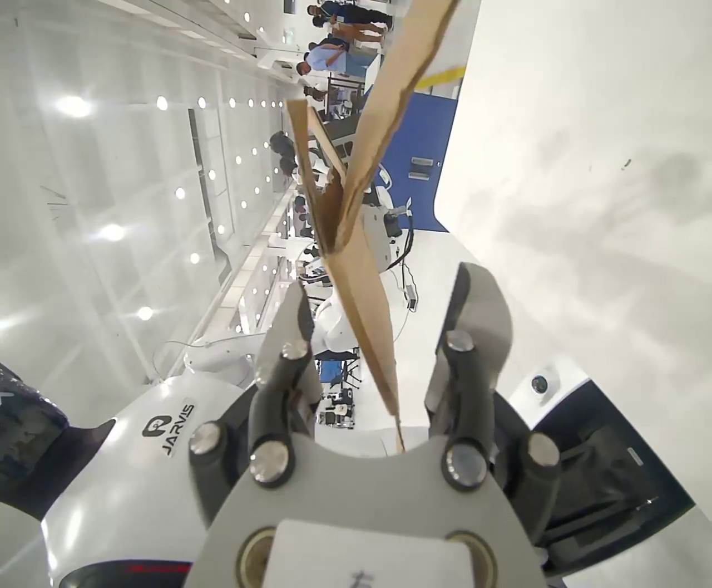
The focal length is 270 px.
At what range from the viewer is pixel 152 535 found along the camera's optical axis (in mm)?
250

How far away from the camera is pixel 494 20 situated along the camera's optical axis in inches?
19.13

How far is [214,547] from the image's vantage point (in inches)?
1.79

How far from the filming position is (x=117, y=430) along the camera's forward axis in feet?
1.091

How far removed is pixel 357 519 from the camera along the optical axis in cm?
4.8

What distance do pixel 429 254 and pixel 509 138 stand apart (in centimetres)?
179.9

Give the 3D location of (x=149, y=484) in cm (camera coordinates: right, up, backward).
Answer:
(-24.6, -23.1, -27.6)

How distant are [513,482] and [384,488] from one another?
33 mm

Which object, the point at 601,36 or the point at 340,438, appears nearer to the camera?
the point at 601,36

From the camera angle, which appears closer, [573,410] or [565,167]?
[565,167]

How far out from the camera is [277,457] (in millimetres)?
57

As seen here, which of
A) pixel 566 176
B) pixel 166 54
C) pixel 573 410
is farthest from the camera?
pixel 166 54

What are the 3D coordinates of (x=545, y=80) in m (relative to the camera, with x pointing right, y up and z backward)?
(0.260, 0.290, -0.365)

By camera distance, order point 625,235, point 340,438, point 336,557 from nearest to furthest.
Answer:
point 336,557 → point 625,235 → point 340,438

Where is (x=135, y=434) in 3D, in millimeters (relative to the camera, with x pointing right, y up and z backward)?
(-298, -197, -320)

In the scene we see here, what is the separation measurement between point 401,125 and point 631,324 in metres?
1.182

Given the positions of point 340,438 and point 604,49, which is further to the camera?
point 340,438

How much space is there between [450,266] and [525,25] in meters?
1.532

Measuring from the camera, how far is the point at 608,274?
0.272m

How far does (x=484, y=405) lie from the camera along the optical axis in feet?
0.228

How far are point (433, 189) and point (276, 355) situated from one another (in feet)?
4.544

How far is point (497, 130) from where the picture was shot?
471mm

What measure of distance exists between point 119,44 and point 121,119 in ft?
2.885
